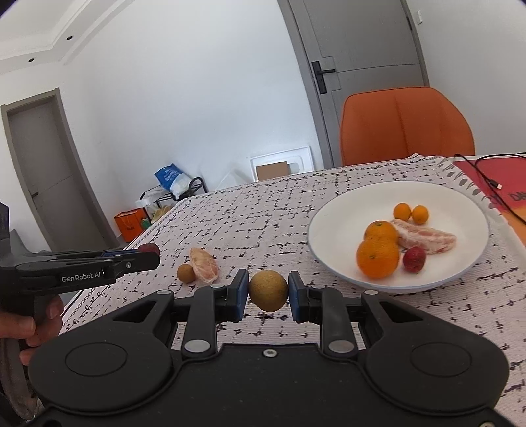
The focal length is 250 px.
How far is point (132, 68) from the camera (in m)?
1.642
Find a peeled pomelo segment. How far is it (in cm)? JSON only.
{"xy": [204, 264], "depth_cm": 29.3}
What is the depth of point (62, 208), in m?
1.870
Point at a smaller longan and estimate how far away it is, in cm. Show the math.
Pixel: (186, 273)
Edges: (181, 264), (189, 283)
Apparent span = sqrt((189 - 181)^2 + (283 - 264)^2) = 21 px
Physical span ≈ 2.7 cm
Depth = focal length * physical span / apparent span = 250 * 2.7 / 21 = 32.1 cm
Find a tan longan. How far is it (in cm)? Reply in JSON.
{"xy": [268, 290], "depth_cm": 11.7}
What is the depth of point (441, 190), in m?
0.262
